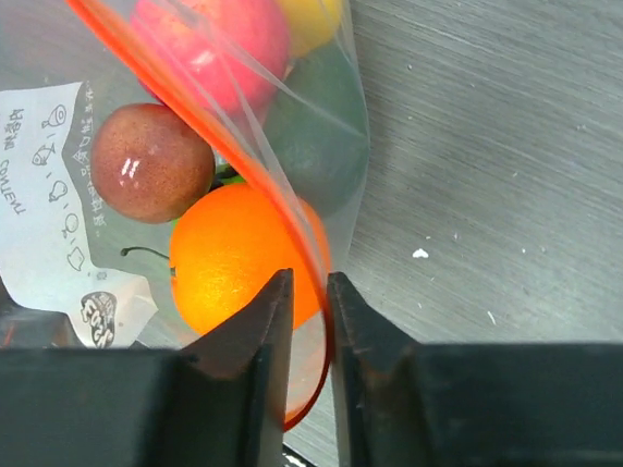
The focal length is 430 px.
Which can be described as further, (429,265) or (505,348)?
(429,265)

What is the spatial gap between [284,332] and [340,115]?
0.625 feet

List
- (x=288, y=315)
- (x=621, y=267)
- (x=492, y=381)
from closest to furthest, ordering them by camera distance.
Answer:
1. (x=492, y=381)
2. (x=288, y=315)
3. (x=621, y=267)

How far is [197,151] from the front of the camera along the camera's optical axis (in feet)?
0.68

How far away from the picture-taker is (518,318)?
288 millimetres

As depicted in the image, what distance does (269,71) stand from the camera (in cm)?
21.4

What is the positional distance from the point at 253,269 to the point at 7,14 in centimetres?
39.7

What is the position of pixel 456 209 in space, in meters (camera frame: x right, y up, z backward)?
(0.100, 0.017, -0.294)

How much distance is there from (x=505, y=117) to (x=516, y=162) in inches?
1.22

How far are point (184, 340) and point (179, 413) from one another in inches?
13.68

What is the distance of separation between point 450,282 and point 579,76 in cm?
15.5

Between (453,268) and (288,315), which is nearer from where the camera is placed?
(288,315)

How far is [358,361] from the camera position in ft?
0.24

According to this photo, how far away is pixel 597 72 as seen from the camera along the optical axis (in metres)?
0.26

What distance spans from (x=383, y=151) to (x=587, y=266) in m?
0.15

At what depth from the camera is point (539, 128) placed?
27.4 centimetres

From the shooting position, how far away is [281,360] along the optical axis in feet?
0.33

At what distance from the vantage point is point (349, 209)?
0.996ft

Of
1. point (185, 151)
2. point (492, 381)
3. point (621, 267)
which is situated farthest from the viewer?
point (621, 267)

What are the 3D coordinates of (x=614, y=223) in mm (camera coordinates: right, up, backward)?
(192, 6, -266)

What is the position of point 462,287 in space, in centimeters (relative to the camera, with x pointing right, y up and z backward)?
(10.5, -3.8, -29.7)

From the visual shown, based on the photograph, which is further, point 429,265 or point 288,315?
point 429,265

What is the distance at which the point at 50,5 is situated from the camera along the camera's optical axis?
1.230 feet
